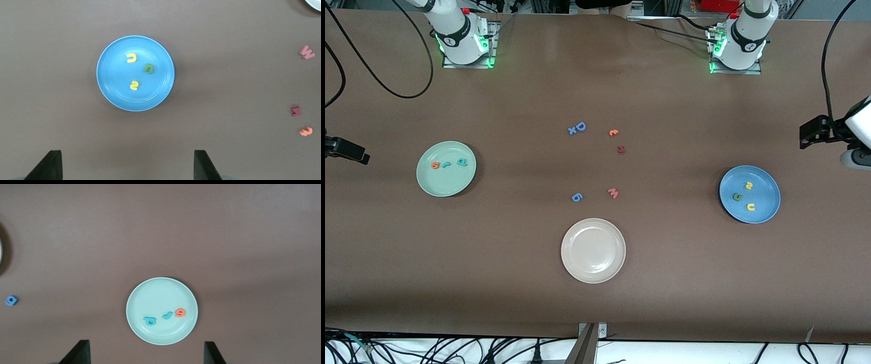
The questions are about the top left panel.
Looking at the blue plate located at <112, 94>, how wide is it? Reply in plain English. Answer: Maybe 7.8 inches.
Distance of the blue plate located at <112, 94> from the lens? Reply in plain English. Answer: Roughly 23.1 inches.
